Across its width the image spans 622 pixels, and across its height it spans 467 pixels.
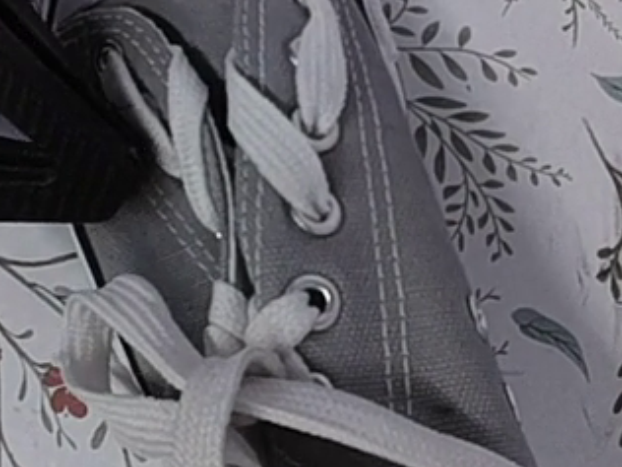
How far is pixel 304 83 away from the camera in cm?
12.0

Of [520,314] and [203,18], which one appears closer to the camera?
[203,18]

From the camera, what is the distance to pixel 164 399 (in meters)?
0.105

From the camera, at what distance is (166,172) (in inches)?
5.18

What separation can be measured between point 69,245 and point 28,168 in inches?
1.82

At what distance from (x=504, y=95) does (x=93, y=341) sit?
0.122m

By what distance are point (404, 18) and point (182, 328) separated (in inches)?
4.39

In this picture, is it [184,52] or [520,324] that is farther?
[520,324]

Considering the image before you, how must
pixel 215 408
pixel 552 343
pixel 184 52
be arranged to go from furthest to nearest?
pixel 552 343, pixel 184 52, pixel 215 408

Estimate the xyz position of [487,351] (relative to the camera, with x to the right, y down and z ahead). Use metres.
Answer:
(0.030, 0.020, 0.110)

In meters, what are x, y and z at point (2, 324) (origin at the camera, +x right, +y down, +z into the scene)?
(-0.084, 0.025, 0.170)

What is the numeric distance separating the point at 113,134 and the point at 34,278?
65 mm

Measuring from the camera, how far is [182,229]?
0.127m

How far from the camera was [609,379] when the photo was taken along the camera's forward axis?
0.153 meters

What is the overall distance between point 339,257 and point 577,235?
0.268 ft

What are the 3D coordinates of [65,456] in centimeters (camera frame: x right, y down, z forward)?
(-6.4, 5.7, 16.0)

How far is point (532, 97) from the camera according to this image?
173 millimetres

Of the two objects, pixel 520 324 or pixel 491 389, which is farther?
pixel 520 324

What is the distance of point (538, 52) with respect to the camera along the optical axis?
177 mm

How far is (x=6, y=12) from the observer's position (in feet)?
0.403

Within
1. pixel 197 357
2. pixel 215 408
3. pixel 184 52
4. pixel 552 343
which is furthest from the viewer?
pixel 552 343

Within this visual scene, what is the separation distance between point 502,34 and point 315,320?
0.114 metres

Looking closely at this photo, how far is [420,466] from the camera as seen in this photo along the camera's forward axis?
8.9cm
